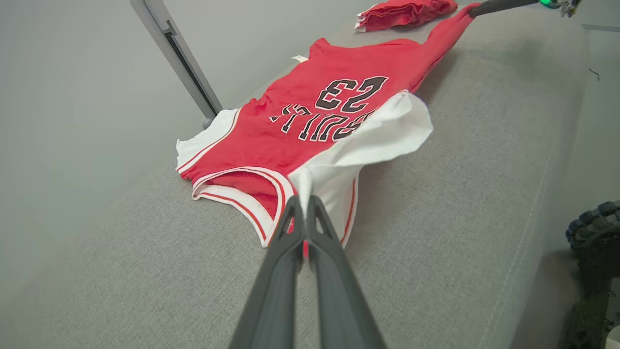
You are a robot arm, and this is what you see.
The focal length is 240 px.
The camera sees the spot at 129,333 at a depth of 0.219 m.
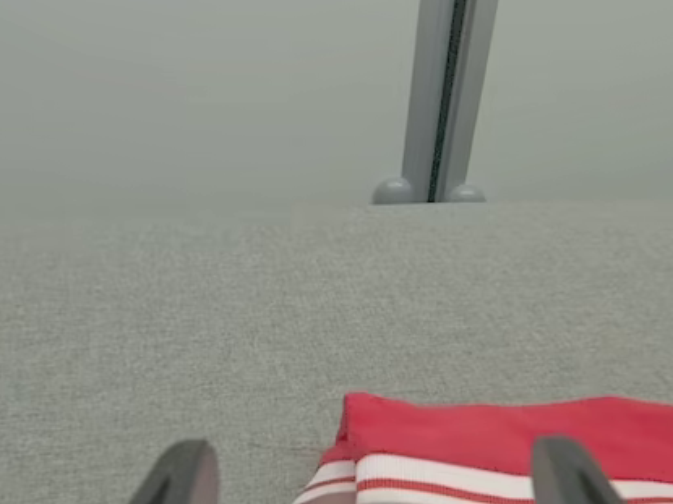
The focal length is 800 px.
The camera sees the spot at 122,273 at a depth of 0.365 m.
